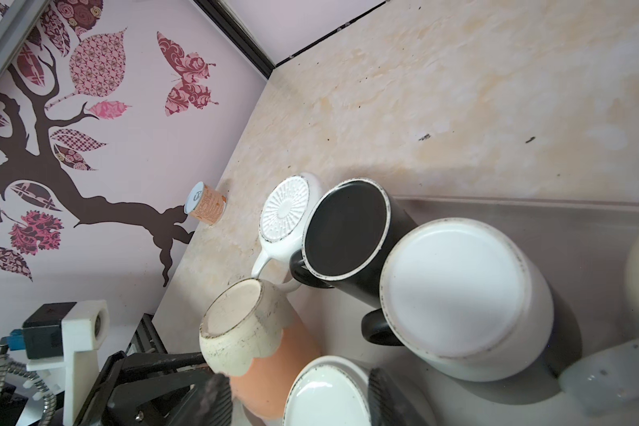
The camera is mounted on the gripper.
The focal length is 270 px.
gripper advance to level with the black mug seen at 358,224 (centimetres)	11.4
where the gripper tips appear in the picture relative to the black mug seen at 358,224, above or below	below
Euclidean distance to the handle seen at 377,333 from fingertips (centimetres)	11.6
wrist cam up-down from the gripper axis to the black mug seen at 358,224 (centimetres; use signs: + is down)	-0.3
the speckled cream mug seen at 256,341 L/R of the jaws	left
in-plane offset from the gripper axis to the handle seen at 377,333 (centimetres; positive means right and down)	[5.9, 6.1]
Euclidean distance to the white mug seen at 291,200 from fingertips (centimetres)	20.4
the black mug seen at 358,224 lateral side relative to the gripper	right
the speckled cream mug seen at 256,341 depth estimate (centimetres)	22.7
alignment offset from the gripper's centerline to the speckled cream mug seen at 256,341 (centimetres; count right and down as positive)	[-3.2, 9.3]
